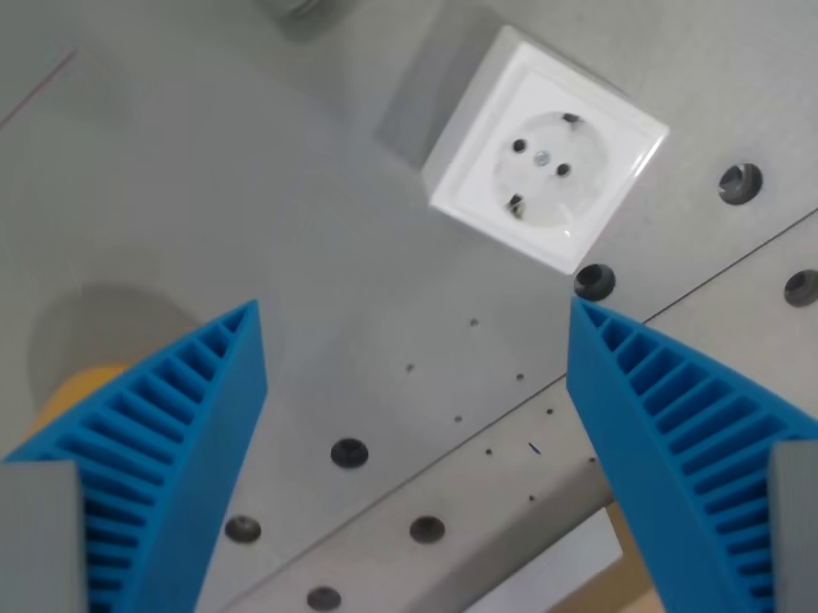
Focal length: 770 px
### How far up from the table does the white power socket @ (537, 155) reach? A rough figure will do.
Roughly 5 cm.

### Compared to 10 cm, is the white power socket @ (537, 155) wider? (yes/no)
No.

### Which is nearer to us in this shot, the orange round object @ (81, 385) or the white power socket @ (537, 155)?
The white power socket.

